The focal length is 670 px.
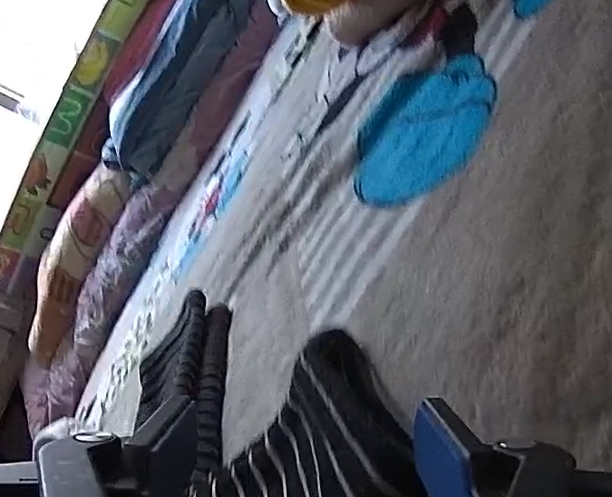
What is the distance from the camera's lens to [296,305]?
0.30 meters

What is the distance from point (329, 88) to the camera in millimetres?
461

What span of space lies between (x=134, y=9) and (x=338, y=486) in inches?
67.40

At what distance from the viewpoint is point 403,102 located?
30.0cm

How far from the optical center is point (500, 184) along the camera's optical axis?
0.18 metres

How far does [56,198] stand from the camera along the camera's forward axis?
1.82 metres

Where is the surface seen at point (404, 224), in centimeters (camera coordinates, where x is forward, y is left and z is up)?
(23.2, -3.4, 0.8)

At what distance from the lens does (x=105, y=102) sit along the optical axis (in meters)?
1.74

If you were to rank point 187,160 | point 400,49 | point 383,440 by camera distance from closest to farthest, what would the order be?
point 383,440, point 400,49, point 187,160

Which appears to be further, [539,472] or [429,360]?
[429,360]

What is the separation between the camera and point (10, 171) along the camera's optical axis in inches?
74.91

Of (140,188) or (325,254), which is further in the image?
(140,188)

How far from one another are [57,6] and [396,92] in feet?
5.77

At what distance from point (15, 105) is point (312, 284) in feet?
5.99

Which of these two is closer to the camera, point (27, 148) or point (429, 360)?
point (429, 360)

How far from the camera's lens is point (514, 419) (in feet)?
0.44

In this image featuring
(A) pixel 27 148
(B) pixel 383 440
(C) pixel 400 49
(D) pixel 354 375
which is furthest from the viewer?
(A) pixel 27 148

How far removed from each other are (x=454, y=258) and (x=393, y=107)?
5.29 inches

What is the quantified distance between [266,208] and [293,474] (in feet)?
0.98

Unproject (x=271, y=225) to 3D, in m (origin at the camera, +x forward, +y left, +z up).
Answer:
(0.417, 0.021, 0.014)

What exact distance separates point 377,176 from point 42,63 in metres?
1.80

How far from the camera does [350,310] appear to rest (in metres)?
0.24

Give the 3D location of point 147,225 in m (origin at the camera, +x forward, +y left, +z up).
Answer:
(1.365, 0.327, 0.048)
